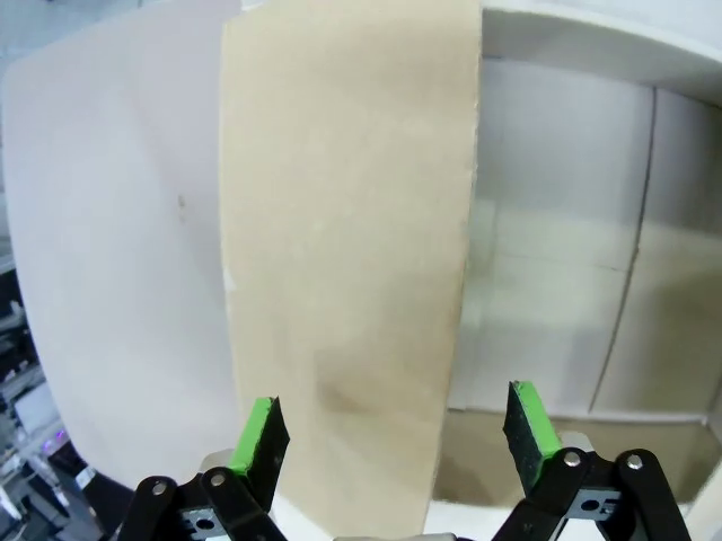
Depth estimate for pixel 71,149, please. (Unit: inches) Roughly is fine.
12
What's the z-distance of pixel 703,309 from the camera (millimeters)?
228
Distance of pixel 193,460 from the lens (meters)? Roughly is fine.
0.41
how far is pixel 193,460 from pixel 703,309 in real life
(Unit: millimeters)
512
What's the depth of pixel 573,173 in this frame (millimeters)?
224
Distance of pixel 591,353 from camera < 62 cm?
yes
